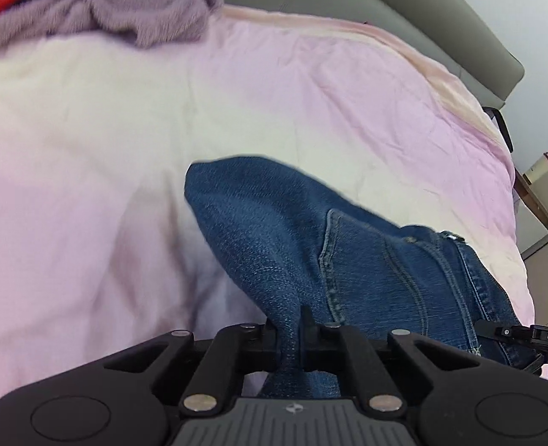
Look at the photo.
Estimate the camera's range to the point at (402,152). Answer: 560 millimetres
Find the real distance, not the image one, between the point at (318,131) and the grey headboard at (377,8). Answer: 586 millimetres
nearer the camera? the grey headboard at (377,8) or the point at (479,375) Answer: The point at (479,375)
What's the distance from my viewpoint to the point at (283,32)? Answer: 561 millimetres
